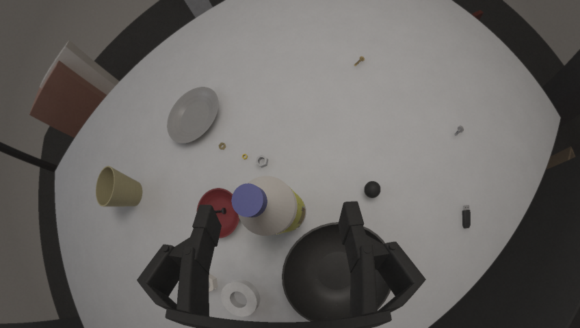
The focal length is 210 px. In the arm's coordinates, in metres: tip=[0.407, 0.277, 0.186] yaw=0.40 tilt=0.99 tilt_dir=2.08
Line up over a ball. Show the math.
Ball: at (372, 189)
Going straight down, the gripper lands at: (308, 220)
Gap right in the picture ≈ 0.105 m
Gap up in the picture ≈ 0.040 m
Picture right, in the arm's axes = (cos(yaw), sin(yaw)) = (cos(0.40), sin(0.40)) = (0.921, 0.389)
Picture up, in the arm's axes = (-sin(yaw), cos(yaw)) = (-0.389, 0.921)
Move = gap right × picture right + gap up × picture up = 0.105 × (0.921, 0.389) + 0.040 × (-0.389, 0.921) = (0.081, 0.078) m
Target = tip + move = (0.407, 0.277) + (0.081, 0.078) = (0.488, 0.355) m
Distance to move = √(0.081² + 0.078²) = 0.112 m
Already lined up (within 0.02 m)? 0.112 ≥ 0.02, so no
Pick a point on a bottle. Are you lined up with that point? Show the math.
Bottle: at (275, 208)
Going straight down, the gripper lands at: (308, 220)
Gap right in the picture ≈ -0.019 m
Gap up in the picture ≈ 0.010 m
Picture right, in the arm's axes = (cos(yaw), sin(yaw)) = (cos(0.40), sin(0.40)) = (0.921, 0.389)
Picture up, in the arm's axes = (-sin(yaw), cos(yaw)) = (-0.389, 0.921)
Move = gap right × picture right + gap up × picture up = -0.019 × (0.921, 0.389) + 0.010 × (-0.389, 0.921) = (-0.021, 0.002) m
Target = tip + move = (0.407, 0.277) + (-0.021, 0.002) = (0.386, 0.279) m
Distance to move = √((-0.021)² + 0.002²) = 0.021 m
Lined up (within 0.02 m)? 0.021 ≥ 0.02, so no
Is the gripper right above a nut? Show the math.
Nut: at (260, 158)
Going straight down, the gripper lands at: (308, 220)
Gap right in the picture ≈ -0.082 m
Gap up in the picture ≈ 0.113 m
Picture right, in the arm's axes = (cos(yaw), sin(yaw)) = (cos(0.40), sin(0.40)) = (0.921, 0.389)
Picture up, in the arm's axes = (-sin(yaw), cos(yaw)) = (-0.389, 0.921)
Move = gap right × picture right + gap up × picture up = -0.082 × (0.921, 0.389) + 0.113 × (-0.389, 0.921) = (-0.119, 0.072) m
Target = tip + move = (0.407, 0.277) + (-0.119, 0.072) = (0.288, 0.349) m
Distance to move = √((-0.119)² + 0.072²) = 0.139 m
Lined up (within 0.02 m)? 0.139 ≥ 0.02, so no
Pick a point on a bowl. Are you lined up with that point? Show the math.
Bowl: at (322, 275)
Going straight down, the gripper lands at: (308, 220)
Gap right in the picture ≈ 0.023 m
Gap up in the picture ≈ -0.093 m
Picture right, in the arm's axes = (cos(yaw), sin(yaw)) = (cos(0.40), sin(0.40)) = (0.921, 0.389)
Picture up, in the arm's axes = (-sin(yaw), cos(yaw)) = (-0.389, 0.921)
Move = gap right × picture right + gap up × picture up = 0.023 × (0.921, 0.389) + (-0.093) × (-0.389, 0.921) = (0.057, -0.077) m
Target = tip + move = (0.407, 0.277) + (0.057, -0.077) = (0.464, 0.200) m
Distance to move = √(0.057² + (-0.077)²) = 0.096 m
Lined up (within 0.02 m)? 0.096 ≥ 0.02, so no
